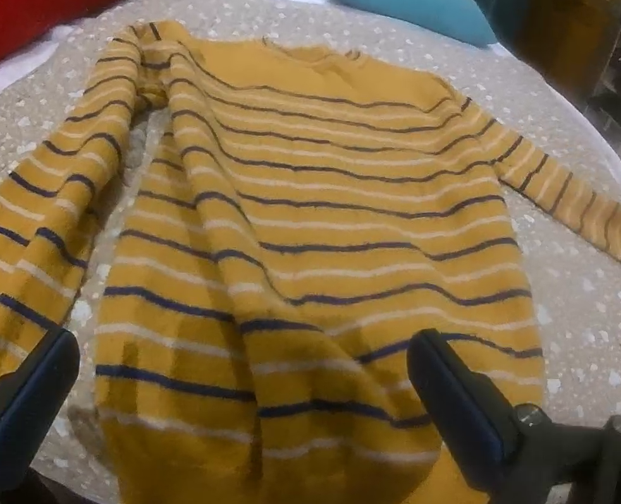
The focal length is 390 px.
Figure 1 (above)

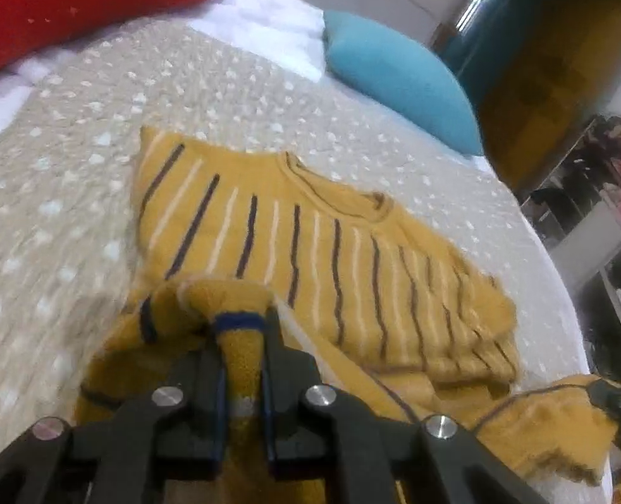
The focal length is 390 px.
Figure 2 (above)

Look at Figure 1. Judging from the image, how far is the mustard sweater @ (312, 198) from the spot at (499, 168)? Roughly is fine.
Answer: Roughly 22 cm.
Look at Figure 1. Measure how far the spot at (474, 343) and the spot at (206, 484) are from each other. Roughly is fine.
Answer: Roughly 15 cm.
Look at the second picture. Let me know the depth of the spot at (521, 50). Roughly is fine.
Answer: Roughly 272 cm.
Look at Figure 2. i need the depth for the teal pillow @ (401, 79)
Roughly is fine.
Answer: Roughly 77 cm.
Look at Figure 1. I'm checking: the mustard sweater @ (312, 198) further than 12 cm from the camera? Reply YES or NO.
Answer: YES.
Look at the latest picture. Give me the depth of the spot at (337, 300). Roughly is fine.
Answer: Roughly 30 cm.
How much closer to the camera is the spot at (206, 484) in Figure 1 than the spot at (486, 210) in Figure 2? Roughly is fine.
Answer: 56 cm.
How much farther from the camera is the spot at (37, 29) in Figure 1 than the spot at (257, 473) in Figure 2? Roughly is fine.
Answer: 27 cm.
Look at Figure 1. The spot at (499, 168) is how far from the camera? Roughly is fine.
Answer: Roughly 37 cm.
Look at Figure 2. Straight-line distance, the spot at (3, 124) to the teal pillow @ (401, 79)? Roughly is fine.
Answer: Roughly 75 cm.
